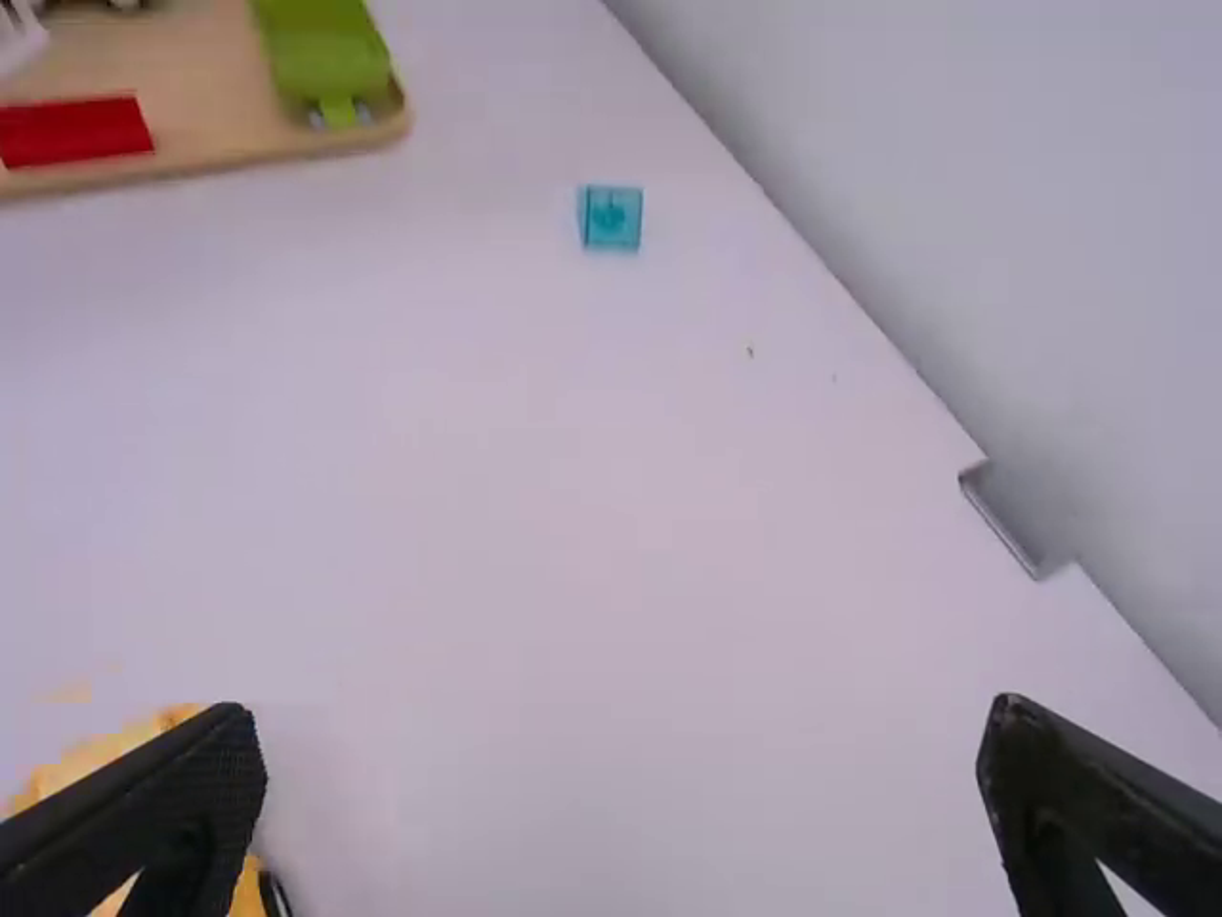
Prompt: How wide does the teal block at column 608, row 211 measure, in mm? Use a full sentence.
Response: The span of the teal block at column 608, row 211 from edge to edge is 36 mm.

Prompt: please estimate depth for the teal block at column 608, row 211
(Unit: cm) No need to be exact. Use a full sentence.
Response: The teal block at column 608, row 211 lies at roughly 42 cm from the camera.

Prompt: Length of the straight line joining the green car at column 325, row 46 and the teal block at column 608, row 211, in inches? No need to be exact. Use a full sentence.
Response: The green car at column 325, row 46 and the teal block at column 608, row 211 sit about 7 in from each other.

